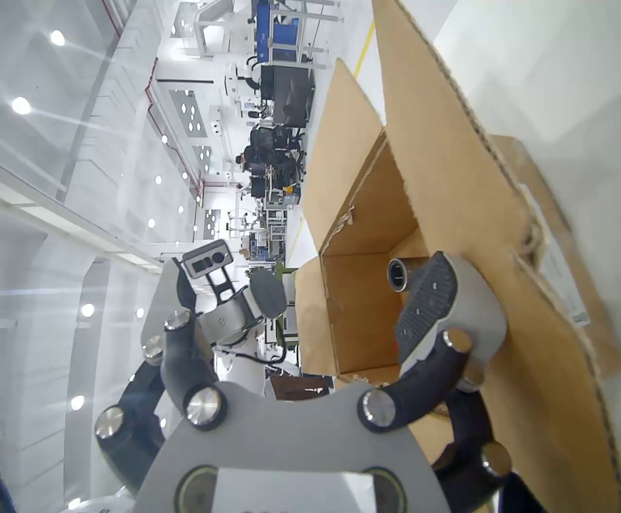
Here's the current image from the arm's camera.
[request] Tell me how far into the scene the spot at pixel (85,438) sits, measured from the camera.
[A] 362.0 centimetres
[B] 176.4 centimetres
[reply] A
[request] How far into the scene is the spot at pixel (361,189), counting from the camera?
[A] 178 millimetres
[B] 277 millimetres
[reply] B
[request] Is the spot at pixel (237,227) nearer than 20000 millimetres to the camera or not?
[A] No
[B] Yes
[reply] B
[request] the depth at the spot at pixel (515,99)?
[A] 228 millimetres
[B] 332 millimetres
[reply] A
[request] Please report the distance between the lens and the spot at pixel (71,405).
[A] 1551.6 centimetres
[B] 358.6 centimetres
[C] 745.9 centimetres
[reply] B
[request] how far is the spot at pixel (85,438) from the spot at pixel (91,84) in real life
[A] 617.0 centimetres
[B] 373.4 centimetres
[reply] A
